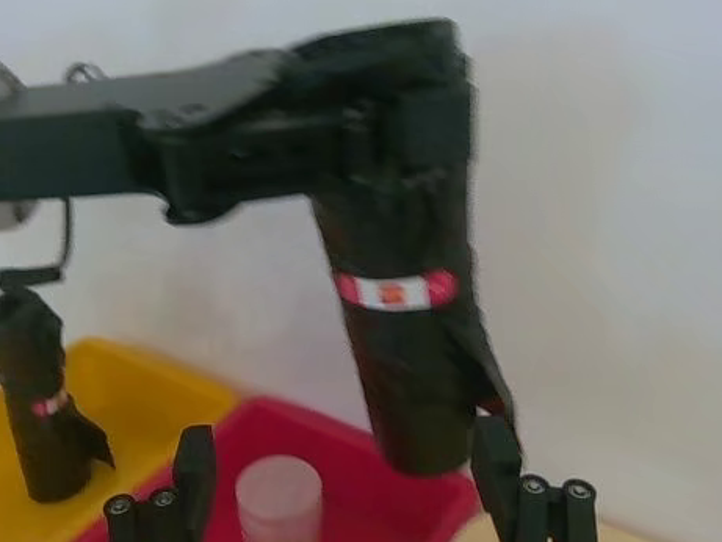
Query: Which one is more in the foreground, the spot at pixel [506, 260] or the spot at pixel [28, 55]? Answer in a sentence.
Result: The spot at pixel [506, 260] is in front.
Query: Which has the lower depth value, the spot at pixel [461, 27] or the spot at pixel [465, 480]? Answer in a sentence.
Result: It looks like the spot at pixel [461, 27] is nearer.
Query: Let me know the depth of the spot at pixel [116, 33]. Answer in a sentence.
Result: It's roughly 16.0 inches from the lens.
